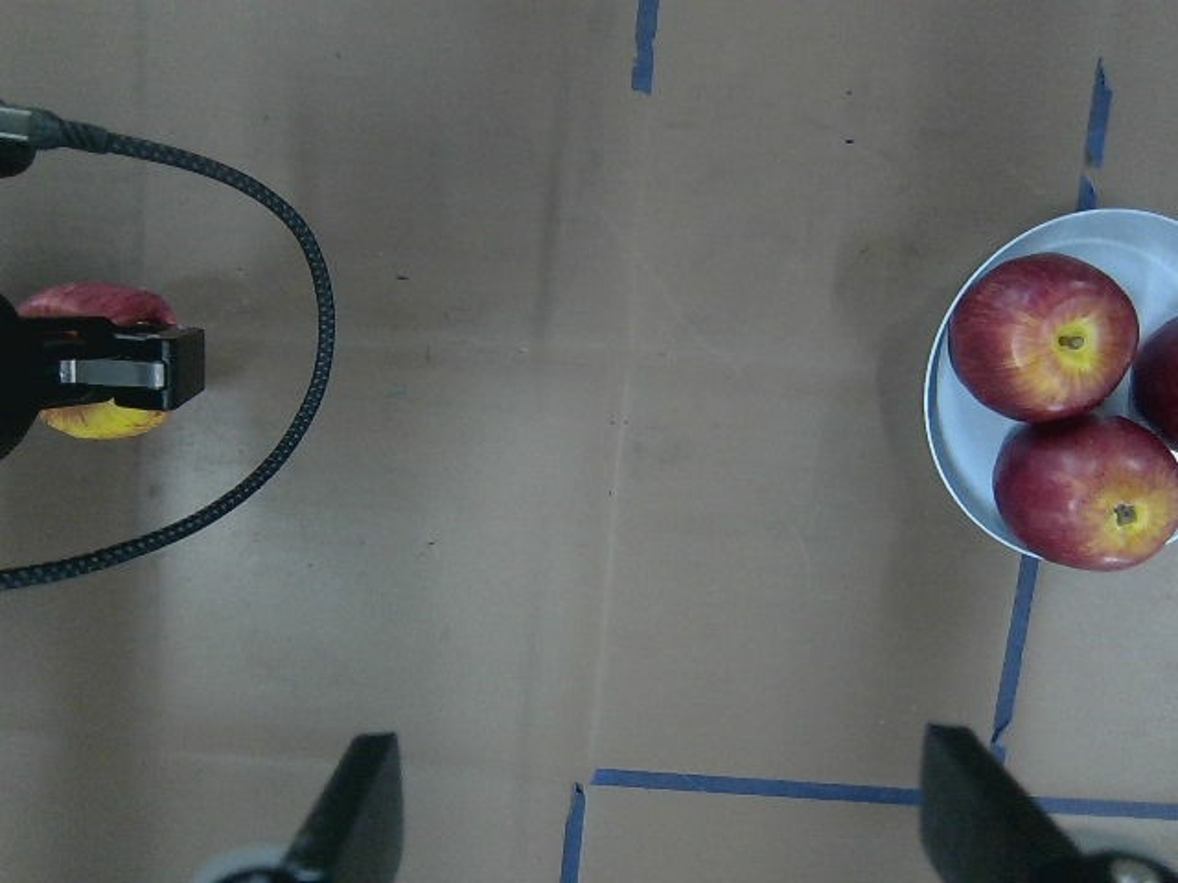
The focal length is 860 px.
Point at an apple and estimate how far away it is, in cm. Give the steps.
Pixel: (1044, 330)
Edge pixels: (960, 296), (1122, 377)
Span in the image = √((1122 − 960)² + (377 − 296)²) = 181 px
Actual span ≈ 8.0 cm
Distance from the camera = focal length × actual span / span in the image = 860 × 8.0 / 181 = 38.0 cm
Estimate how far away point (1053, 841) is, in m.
0.111
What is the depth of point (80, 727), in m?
0.472
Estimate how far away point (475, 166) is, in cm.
43.6
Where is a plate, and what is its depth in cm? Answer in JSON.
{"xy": [1131, 243], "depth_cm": 44.1}
